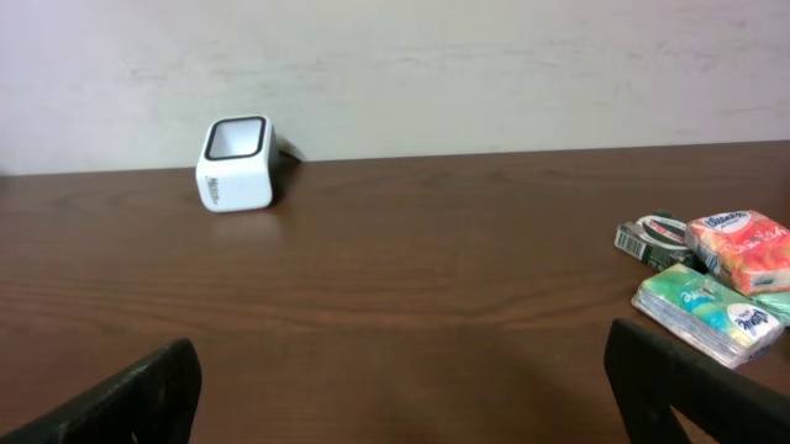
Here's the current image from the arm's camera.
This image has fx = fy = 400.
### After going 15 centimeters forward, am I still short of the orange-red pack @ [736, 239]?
Yes.

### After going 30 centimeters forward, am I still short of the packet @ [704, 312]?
No.

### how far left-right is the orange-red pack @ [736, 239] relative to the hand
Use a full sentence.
Lining my fingers up with the orange-red pack @ [736, 239] takes a sideways move of 266 millimeters right.

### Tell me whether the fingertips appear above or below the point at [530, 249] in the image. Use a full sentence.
The fingertips appear below the point at [530, 249] in the image.

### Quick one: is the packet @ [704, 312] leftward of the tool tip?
No.

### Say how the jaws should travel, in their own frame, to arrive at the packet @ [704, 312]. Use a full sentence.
The hand-frame displacement from the fingertips to the packet @ [704, 312] is 215 millimeters right, 101 millimeters down and 152 millimeters forward.

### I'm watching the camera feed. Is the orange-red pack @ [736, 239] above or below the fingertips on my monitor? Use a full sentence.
The orange-red pack @ [736, 239] appears above the fingertips in the photo.

